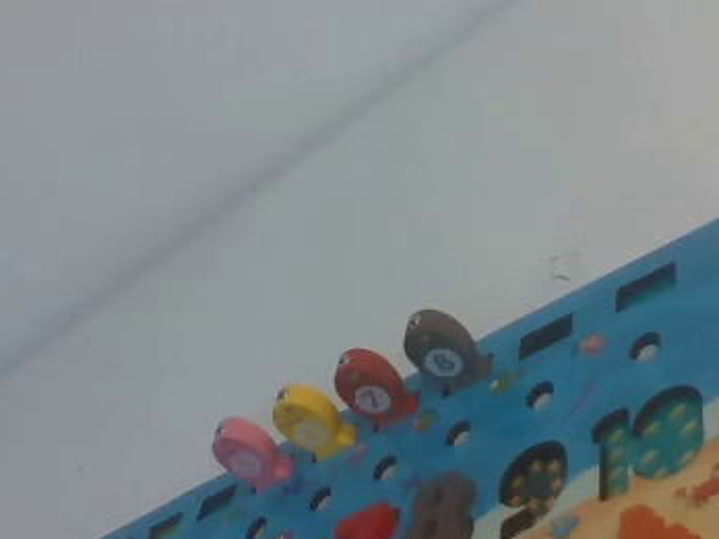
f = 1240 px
camera to the surface at (443, 515) distance pls
Use metres. Reply in plain English.

That's 0.450 meters.

Distance, the surface at (335, 224) to the surface at (114, 263)? Use metres. Reply in plain English.

About 0.233 meters.

Relative to the surface at (335, 224), how far back does the surface at (114, 263) sit? Use metres. Reply in plain English.

by 0.163 meters

How far into the scene is the surface at (403, 273), counting from the camera? Use metres. Reply in plain English.

Approximately 0.636 meters.

Is the surface at (645, 81) located more distant from the camera compared to the surface at (11, 535)?

No.

